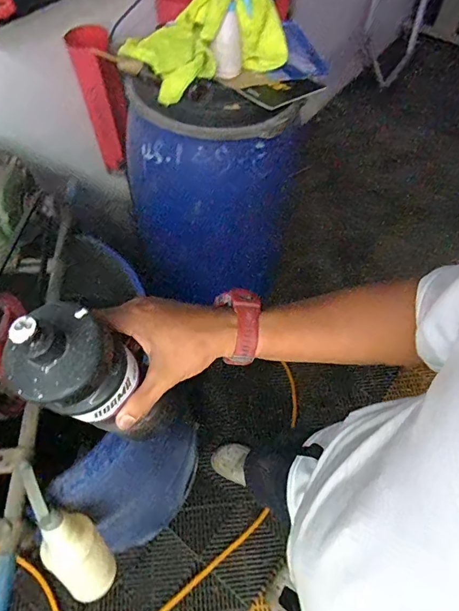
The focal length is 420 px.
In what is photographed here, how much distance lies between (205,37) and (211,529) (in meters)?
1.385

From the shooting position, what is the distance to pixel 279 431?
1458 mm

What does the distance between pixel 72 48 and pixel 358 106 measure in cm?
70.5

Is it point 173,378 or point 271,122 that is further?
point 271,122

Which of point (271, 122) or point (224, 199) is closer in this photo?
point (271, 122)

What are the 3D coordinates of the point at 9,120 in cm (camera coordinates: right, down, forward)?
(-53.3, -45.0, 101.5)

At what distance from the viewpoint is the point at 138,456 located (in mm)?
1400

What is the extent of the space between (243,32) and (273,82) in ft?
0.396

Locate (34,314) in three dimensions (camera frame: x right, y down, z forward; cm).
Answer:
(-15.2, 0.7, 32.9)

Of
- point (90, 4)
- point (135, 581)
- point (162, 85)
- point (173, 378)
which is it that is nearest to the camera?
point (173, 378)

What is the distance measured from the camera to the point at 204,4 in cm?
86.6

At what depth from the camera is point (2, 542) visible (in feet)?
1.925

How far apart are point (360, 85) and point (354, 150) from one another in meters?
0.149

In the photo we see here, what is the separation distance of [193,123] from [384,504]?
2.808ft

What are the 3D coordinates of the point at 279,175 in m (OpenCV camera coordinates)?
(0.122, -0.317, 1.023)

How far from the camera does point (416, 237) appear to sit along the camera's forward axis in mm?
1043

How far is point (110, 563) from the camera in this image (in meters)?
0.725

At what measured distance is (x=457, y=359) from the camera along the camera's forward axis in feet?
0.878

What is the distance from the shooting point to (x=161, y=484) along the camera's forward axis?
1398 mm

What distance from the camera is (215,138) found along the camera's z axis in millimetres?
948

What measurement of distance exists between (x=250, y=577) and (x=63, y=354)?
127.7 centimetres

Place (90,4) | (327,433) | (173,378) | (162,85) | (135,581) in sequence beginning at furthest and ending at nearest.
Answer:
1. (135,581)
2. (90,4)
3. (162,85)
4. (327,433)
5. (173,378)

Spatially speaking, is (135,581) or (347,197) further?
(135,581)
